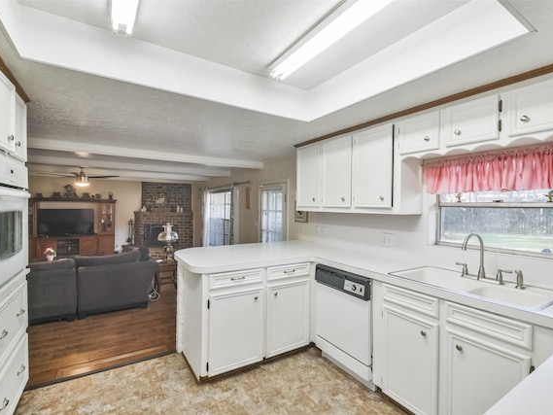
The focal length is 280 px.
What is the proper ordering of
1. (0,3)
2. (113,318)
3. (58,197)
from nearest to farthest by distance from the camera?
(0,3) < (113,318) < (58,197)

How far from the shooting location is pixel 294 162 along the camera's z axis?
12.6 ft

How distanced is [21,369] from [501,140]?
343 cm

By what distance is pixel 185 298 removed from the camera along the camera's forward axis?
8.59 ft

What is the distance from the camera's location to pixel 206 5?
1.36m

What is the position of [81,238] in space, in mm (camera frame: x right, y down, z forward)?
(-5135, 816, 7422)

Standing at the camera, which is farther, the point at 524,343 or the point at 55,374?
the point at 55,374

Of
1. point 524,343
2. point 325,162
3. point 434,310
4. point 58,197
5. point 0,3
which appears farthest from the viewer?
point 58,197

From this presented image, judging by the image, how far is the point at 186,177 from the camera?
6875 mm

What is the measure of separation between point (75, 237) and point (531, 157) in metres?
8.88

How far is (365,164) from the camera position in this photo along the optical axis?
254 centimetres

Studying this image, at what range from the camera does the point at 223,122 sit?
2501 mm

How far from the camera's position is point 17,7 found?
4.49 ft

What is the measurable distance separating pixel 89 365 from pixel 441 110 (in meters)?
3.51

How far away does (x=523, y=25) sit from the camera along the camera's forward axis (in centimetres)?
120

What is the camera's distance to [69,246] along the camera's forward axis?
7.37m

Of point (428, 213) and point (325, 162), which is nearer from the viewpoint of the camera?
point (428, 213)

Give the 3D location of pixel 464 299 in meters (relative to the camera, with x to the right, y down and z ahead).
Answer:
(1.04, 0.51, 1.58)

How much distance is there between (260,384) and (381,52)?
253 centimetres

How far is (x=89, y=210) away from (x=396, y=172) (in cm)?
807

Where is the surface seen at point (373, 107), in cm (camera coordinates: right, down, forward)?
(72, -75, 212)

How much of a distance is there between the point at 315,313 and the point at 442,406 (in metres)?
1.19

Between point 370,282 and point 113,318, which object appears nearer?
point 370,282
